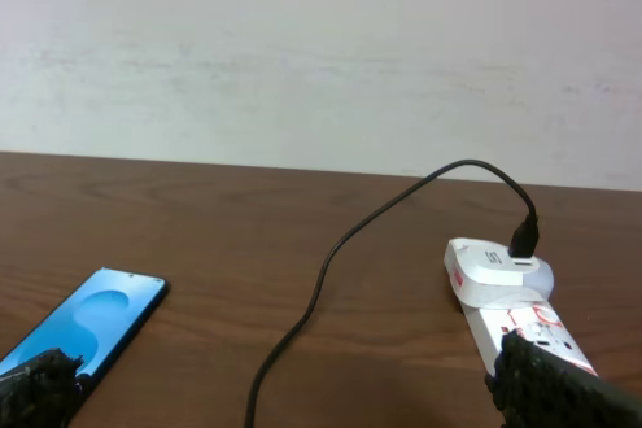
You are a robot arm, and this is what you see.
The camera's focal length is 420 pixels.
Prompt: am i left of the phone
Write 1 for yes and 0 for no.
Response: 0

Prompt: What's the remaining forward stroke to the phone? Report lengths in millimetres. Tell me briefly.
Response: Approximately 190 mm.

